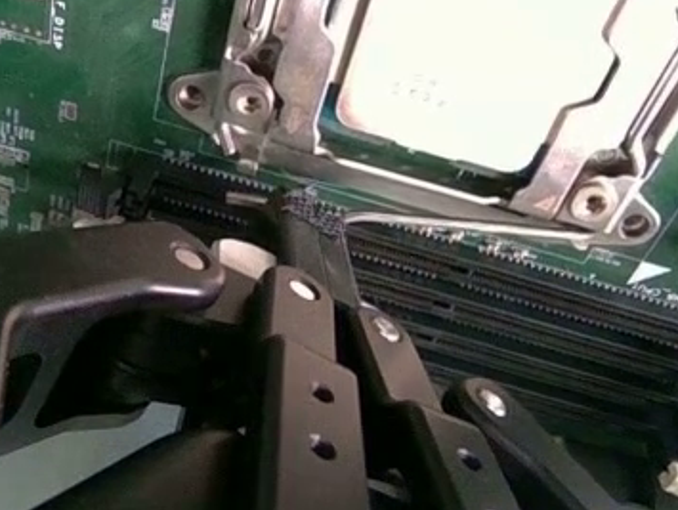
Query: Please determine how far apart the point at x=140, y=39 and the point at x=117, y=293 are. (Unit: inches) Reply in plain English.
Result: From the point at x=140, y=39 to the point at x=117, y=293 it is 2.8 inches.
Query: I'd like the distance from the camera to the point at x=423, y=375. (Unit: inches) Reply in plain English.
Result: The z-distance from the camera to the point at x=423, y=375 is 4.7 inches.
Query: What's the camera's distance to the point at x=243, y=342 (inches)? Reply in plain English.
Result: The point at x=243, y=342 appears at a camera distance of 4.2 inches.
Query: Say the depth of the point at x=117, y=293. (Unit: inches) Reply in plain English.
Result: The point at x=117, y=293 has a depth from the camera of 3.7 inches.
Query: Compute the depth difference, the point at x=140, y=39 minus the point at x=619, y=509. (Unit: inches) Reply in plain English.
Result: Subtracting the depth of the point at x=619, y=509 from that of the point at x=140, y=39 gives 1.5 inches.
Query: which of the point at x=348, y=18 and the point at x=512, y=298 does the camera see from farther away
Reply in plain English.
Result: Of the point at x=348, y=18 and the point at x=512, y=298, the more remote from the camera is the point at x=512, y=298.
